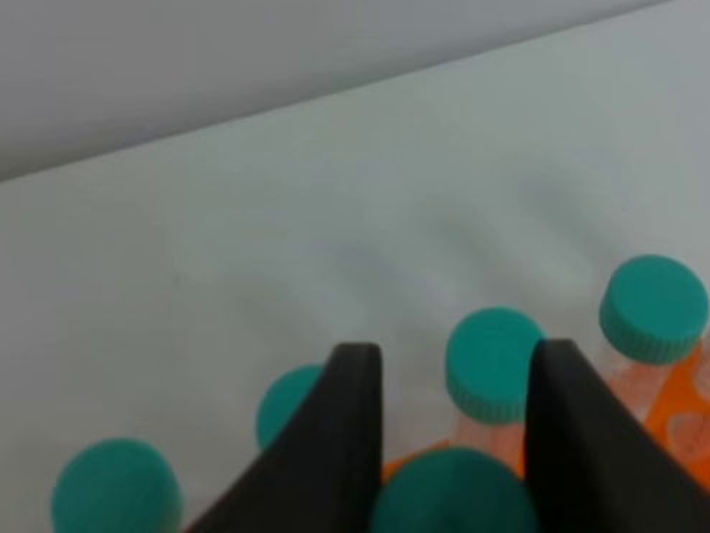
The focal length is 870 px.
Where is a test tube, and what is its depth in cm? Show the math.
Pixel: (453, 494)
Edge pixels: (381, 489), (526, 489)
Size in pixels = 526 - 381 = 145 px
Real size ≈ 1.7 cm
Depth = focal length · real size / size in pixels = 870 · 1.7 / 145 = 10.2 cm
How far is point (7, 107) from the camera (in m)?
0.331
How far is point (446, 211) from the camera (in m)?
0.334
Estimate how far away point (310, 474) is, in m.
0.087
